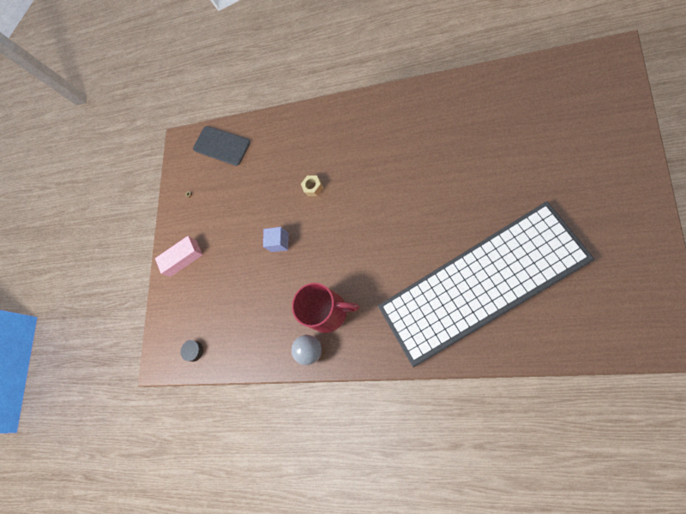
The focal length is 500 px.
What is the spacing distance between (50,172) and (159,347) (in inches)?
84.61

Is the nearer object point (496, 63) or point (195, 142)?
point (496, 63)

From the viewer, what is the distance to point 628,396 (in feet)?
5.150

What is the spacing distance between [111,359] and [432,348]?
1.847 meters

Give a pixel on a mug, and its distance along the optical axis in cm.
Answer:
(319, 307), 97.5 cm

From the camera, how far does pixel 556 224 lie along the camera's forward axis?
2.828 ft

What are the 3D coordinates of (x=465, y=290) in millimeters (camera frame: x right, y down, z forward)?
(217, 60, 880)

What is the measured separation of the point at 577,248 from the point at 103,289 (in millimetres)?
2179

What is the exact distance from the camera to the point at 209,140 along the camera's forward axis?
118.0 centimetres

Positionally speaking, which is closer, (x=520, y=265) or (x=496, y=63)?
(x=520, y=265)

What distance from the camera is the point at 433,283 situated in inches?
35.51

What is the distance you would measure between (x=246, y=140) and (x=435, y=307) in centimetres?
58.8

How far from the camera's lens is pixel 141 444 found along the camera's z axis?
2073 millimetres

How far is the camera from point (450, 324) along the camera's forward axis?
872mm

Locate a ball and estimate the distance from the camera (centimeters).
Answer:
(306, 349), 90.4 centimeters

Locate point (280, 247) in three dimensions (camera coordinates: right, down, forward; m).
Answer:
(-0.127, -0.020, 1.017)

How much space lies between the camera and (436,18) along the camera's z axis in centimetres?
219.8

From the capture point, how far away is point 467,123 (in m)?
0.988

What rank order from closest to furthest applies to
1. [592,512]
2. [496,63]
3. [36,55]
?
[496,63] < [592,512] < [36,55]
